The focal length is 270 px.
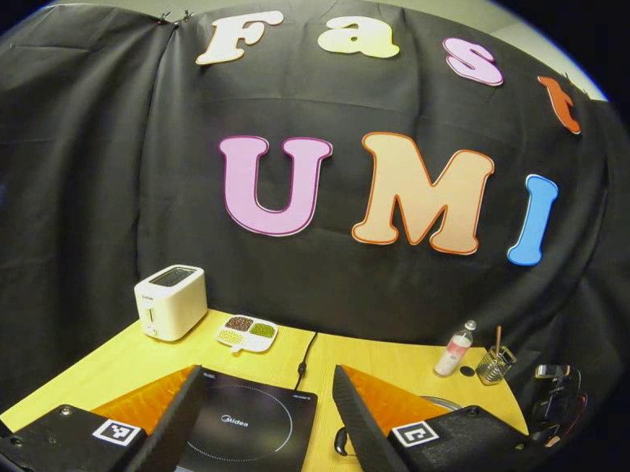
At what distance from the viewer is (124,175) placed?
26.82 inches

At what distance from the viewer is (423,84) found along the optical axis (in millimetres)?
606

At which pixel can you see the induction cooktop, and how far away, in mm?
[245,439], 271 mm

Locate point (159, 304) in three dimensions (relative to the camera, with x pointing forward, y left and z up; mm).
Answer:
(510, 361, -180)

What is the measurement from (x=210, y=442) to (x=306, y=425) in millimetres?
168

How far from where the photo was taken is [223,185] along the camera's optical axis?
714 mm

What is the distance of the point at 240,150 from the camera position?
2.262 ft

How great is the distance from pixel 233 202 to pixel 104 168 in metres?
0.467

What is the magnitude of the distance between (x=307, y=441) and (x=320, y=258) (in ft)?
1.697

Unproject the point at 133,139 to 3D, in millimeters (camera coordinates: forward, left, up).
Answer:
(676, 595, 402)

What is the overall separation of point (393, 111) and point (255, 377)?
0.852 m

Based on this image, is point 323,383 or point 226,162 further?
point 226,162

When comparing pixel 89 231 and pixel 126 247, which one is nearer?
pixel 89 231

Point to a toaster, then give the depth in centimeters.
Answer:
[170, 301], 52.1 centimeters

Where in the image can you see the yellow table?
(392, 358)

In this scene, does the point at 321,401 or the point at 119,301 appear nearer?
the point at 321,401

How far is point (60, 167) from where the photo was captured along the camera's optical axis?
45.7 cm

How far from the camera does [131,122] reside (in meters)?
0.648

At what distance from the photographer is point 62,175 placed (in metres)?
0.470

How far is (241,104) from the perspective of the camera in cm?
67.2
